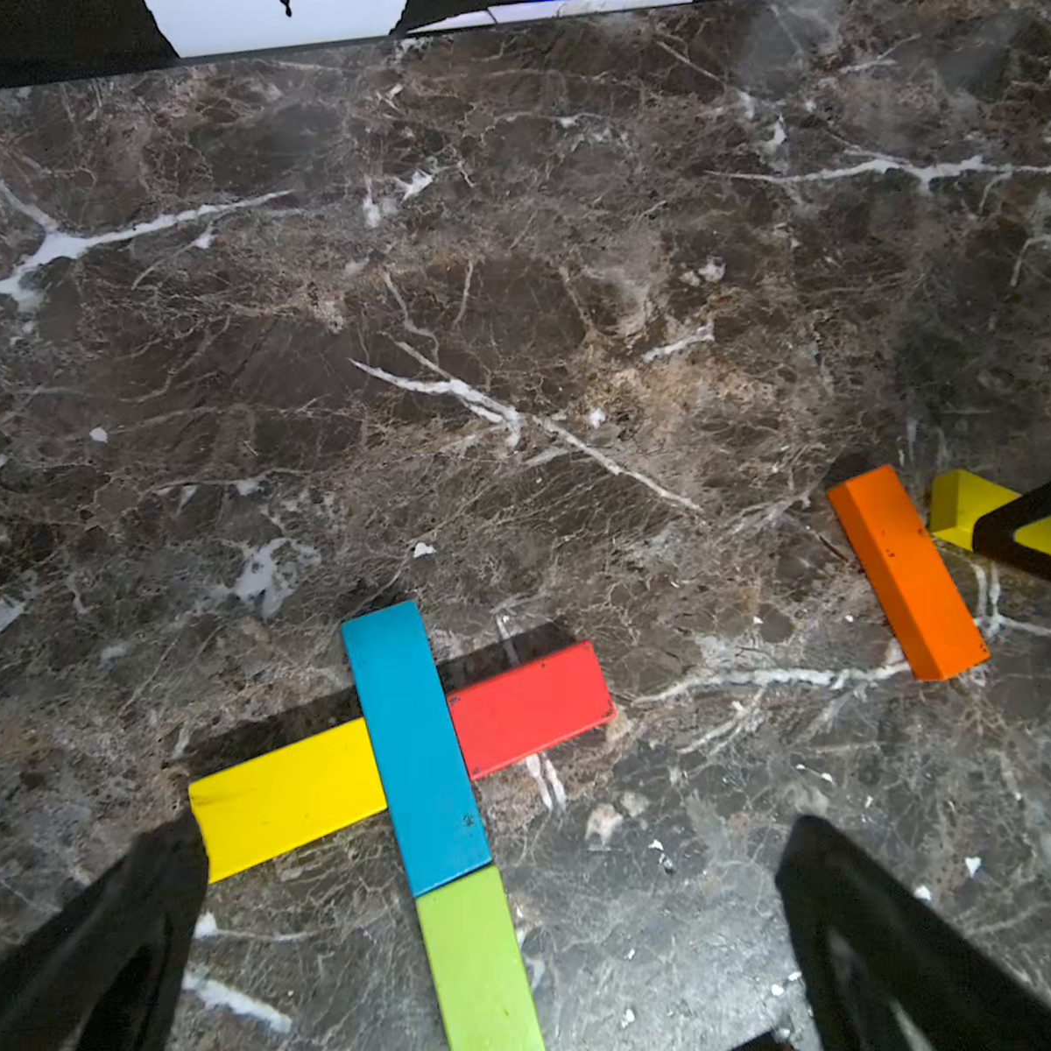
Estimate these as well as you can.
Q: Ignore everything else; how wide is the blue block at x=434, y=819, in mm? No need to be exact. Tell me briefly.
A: The blue block at x=434, y=819 is roughly 29mm across.
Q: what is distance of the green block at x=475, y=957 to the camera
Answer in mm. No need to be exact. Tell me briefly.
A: The distance between the lens and the green block at x=475, y=957 is 194mm.
